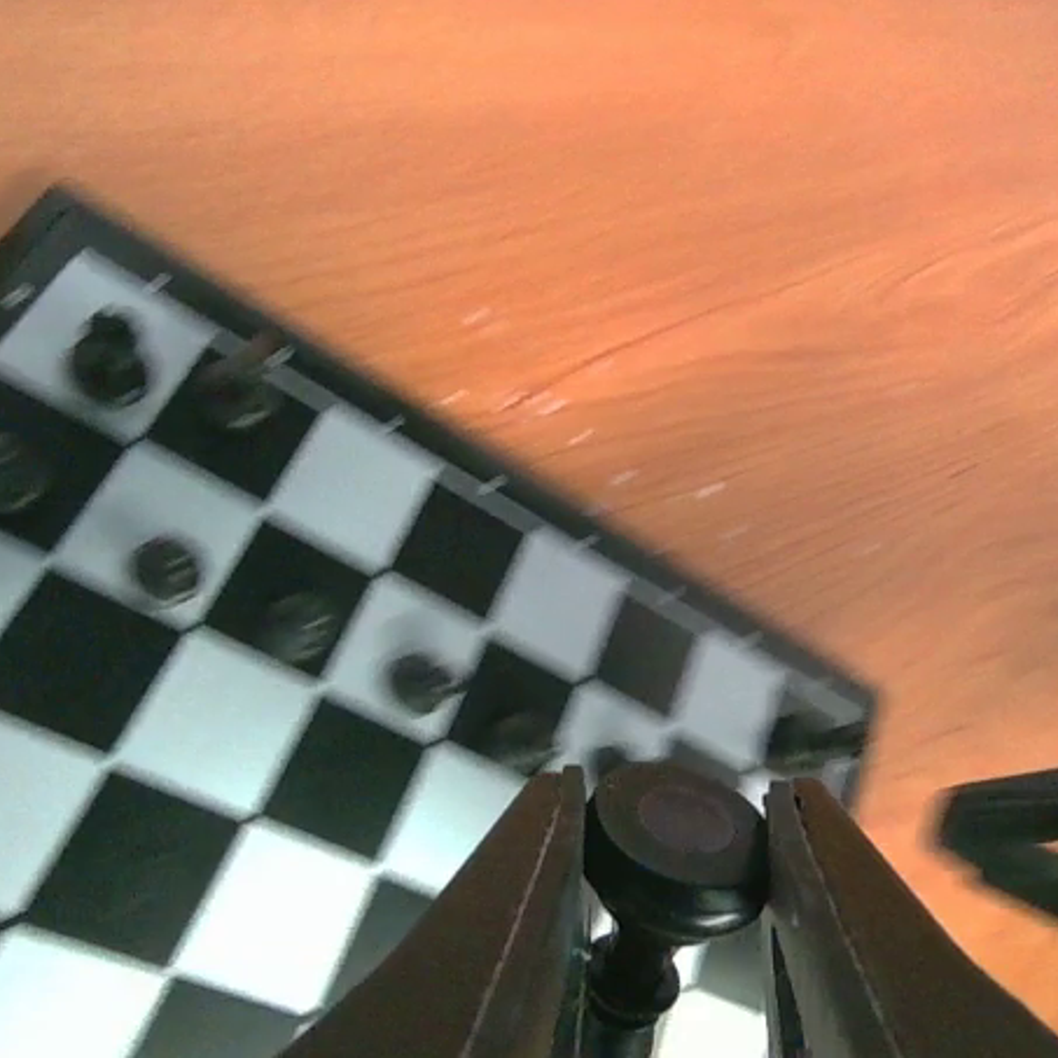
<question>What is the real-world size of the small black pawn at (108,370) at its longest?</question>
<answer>22 mm</answer>
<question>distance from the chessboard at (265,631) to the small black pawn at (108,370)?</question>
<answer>68 mm</answer>
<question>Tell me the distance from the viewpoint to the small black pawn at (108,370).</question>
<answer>201 mm</answer>
